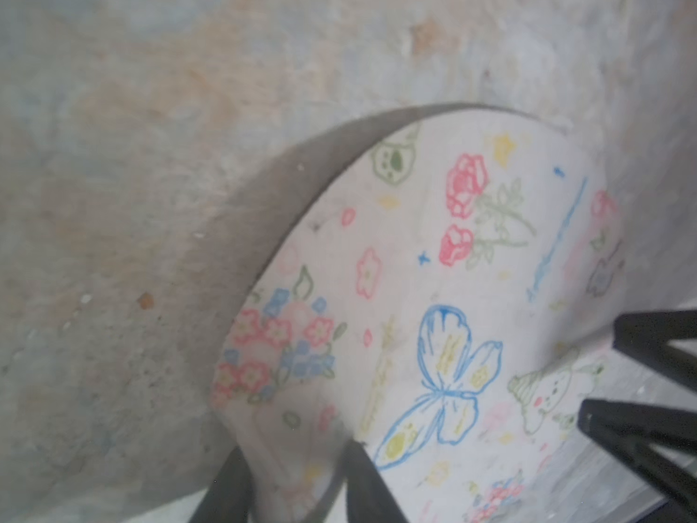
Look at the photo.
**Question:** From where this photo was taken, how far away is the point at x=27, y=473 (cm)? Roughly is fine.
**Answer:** 6

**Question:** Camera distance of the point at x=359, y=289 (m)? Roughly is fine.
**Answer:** 0.09

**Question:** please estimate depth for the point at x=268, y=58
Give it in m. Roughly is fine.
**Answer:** 0.06

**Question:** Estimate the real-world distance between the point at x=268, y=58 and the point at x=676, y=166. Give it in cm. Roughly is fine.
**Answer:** 15

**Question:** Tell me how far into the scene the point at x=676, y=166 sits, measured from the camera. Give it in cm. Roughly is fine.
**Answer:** 14

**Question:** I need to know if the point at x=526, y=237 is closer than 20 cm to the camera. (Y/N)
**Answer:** Y

